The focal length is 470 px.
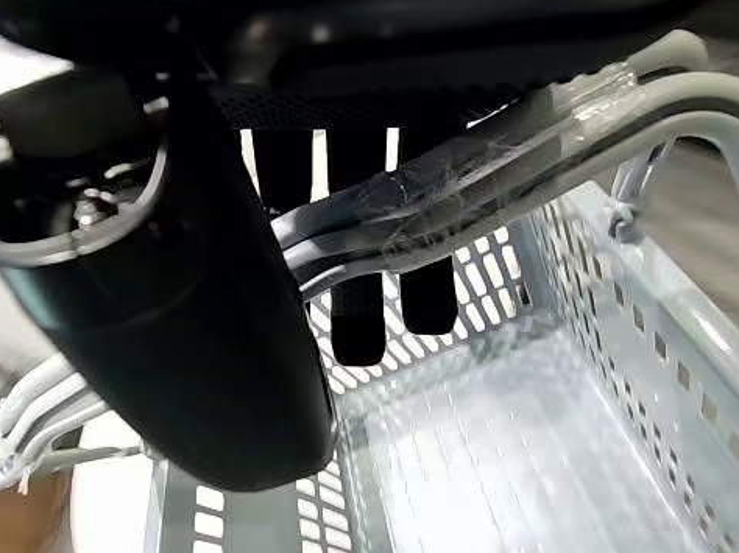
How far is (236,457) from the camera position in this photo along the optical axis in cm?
7.3

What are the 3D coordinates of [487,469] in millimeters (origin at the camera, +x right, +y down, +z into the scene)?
(84, 140, 355)

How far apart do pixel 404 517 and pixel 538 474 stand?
0.102 m

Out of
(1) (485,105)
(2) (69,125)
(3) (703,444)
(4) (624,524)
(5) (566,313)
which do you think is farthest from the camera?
(5) (566,313)

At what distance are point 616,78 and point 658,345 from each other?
0.470 feet

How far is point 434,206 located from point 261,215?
37mm

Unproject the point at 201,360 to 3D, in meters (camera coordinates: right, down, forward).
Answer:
(-0.022, 0.011, 0.060)

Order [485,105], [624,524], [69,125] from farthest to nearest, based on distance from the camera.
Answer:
[624,524] > [485,105] > [69,125]

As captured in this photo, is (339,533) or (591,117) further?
(339,533)

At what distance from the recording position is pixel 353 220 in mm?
90

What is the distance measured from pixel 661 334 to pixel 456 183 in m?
0.151

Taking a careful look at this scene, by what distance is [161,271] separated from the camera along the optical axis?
0.172ft

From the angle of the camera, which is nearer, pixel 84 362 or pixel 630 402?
pixel 84 362

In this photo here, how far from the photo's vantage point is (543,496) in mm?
320

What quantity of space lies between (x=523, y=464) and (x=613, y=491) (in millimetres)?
60

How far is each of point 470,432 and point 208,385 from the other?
344mm

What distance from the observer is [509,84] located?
65mm

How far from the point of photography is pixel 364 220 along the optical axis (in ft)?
0.296

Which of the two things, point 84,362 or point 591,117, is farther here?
point 591,117

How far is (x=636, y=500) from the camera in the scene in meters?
0.294

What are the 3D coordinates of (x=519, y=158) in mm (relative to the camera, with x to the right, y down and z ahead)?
(28, -23, 94)

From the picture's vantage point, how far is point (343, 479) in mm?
379

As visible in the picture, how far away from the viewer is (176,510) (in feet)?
0.836
